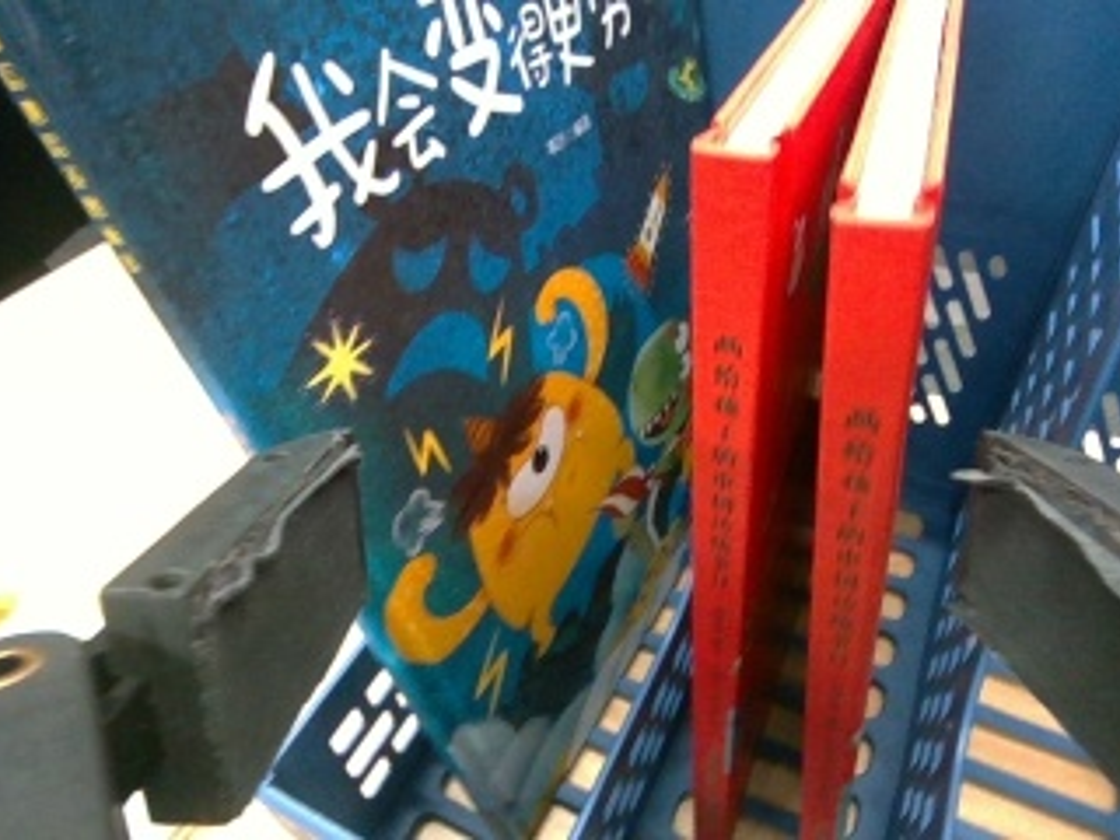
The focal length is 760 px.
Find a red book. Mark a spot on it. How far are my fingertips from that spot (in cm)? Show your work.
Where the fingertips would meet: at (656, 464), depth ≈ 11.2 cm
Red book: at (890, 197), depth ≈ 8.6 cm
Ahead = object depth - fingertip depth = 8.6 - 11.2 = -2.6 cm
Right of the fingertips ≈ 2.5 cm
Down from the fingertips ≈ -3.2 cm
Distance = √(ahead² + right² + down²) = √((-2.6)² + 2.5² + (-3.2)²) = 4.8 cm
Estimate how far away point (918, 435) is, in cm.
34.3
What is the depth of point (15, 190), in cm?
146.8
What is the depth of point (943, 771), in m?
0.205
